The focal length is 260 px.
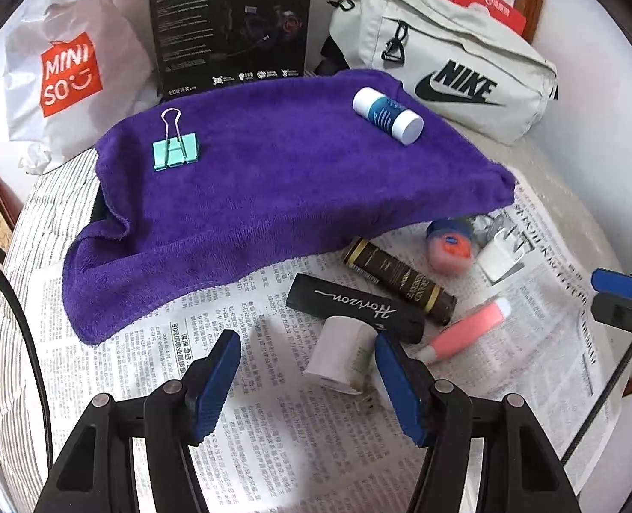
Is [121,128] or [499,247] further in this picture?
[121,128]

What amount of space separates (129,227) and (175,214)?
0.04m

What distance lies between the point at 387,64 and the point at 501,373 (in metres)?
0.36

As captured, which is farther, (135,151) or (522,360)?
(135,151)

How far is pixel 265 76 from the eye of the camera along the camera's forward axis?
1.035 feet

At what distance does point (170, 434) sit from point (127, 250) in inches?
5.43

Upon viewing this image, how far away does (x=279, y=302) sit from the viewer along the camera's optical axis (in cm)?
15.0

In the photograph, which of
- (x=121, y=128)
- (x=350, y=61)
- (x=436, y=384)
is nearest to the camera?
(x=436, y=384)

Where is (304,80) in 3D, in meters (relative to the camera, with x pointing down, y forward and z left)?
(-0.206, 0.257, 0.012)

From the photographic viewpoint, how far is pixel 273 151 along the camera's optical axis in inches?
8.61

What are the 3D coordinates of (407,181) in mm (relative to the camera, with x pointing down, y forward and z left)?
(-66, 215, -80)

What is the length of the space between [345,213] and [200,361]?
4.21 inches

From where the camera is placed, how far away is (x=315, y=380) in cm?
11.7

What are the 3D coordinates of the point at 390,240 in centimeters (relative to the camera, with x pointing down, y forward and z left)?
(-1.1, 18.2, -5.3)

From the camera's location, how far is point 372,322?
0.14m

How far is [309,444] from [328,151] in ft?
0.73

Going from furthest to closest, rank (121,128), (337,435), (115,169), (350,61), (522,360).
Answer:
(350,61) → (121,128) → (115,169) → (522,360) → (337,435)

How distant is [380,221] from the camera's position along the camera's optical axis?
16.9cm

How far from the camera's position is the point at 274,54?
0.29 m

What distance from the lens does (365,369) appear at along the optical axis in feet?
0.36

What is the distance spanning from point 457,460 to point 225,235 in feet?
0.43

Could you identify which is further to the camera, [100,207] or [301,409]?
[100,207]

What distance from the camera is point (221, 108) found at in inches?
9.40
